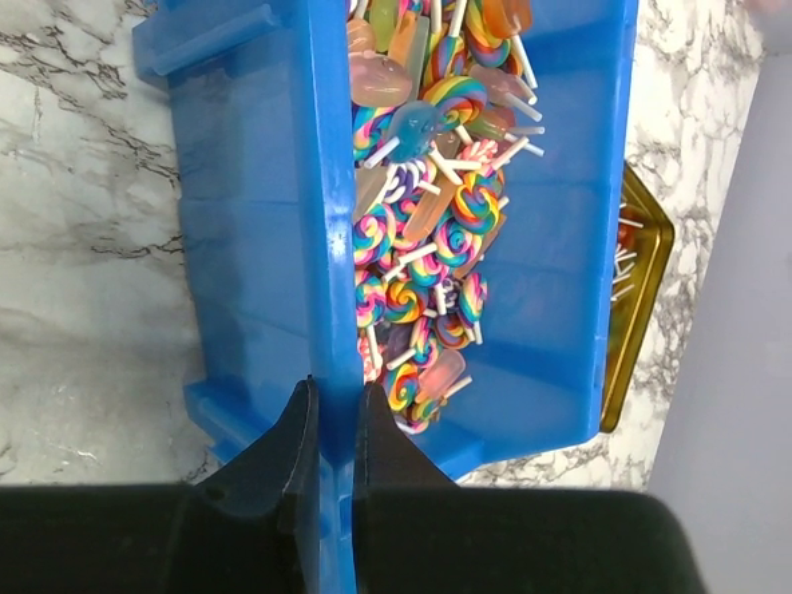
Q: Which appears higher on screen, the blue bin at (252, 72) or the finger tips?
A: The blue bin at (252, 72) is higher in the picture.
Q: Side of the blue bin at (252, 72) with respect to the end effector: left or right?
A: Left, as far as I can tell.
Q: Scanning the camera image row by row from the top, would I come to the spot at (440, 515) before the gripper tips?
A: No.
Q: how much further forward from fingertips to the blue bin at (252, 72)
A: I'd say 5.9 centimetres.
